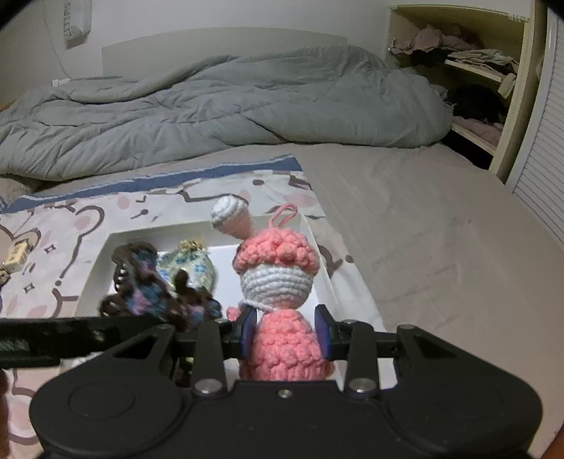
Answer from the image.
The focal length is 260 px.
Of the patterned mat seen at 71,225 and the pink crochet doll seen at 279,299, nearest the camera position is the pink crochet doll.
Of the surface at 448,94 and the surface at 441,112, the one sitting further away is the surface at 448,94.
Checking the grey duvet seen at 229,106 against the surface at 379,255, the farther from the camera turns out to be the grey duvet seen at 229,106.
Relative to the camera, the surface at 251,184 sits at a depth of 51.8 cm.
A string stretched from the grey duvet seen at 229,106 to the surface at 351,181 would measure 41.0 cm.
